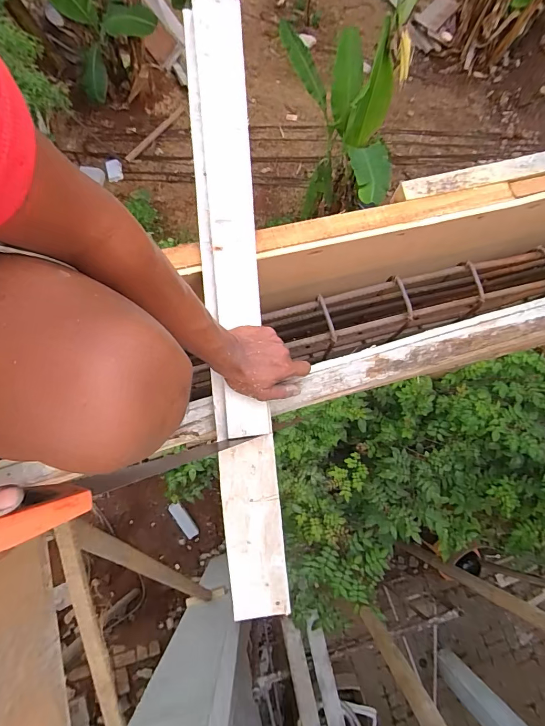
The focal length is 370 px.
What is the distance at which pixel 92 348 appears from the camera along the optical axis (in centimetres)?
21.3

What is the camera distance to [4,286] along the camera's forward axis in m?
0.230

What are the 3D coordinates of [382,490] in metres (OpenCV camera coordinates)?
(0.475, 0.551, 1.607)

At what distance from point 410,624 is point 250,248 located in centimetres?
225.6

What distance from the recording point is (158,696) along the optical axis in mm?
1378

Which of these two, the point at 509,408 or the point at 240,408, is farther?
the point at 509,408

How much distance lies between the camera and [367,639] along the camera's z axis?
1882 mm

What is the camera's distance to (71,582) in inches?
36.26

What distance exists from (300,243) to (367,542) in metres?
1.628

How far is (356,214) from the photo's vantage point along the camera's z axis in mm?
612

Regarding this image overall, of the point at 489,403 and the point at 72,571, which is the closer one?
the point at 72,571

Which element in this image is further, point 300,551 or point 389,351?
point 300,551

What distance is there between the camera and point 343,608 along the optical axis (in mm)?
1891

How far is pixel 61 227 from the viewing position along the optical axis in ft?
0.802

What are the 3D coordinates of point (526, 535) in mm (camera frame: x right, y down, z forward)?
(1190, 809, 1752)

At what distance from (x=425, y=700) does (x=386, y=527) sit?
1.942 ft

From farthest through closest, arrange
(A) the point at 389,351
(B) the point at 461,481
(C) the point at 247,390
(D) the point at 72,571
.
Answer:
(B) the point at 461,481 → (D) the point at 72,571 → (A) the point at 389,351 → (C) the point at 247,390

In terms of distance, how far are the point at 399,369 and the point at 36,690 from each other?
2.875 feet

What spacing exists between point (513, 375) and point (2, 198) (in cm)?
190.0

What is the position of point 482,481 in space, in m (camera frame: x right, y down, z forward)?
(0.939, 0.533, 1.668)

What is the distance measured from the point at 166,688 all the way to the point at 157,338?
1761 millimetres

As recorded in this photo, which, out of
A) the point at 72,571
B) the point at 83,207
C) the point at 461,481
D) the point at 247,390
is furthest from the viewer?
the point at 461,481

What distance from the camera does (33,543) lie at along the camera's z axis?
77.1 cm
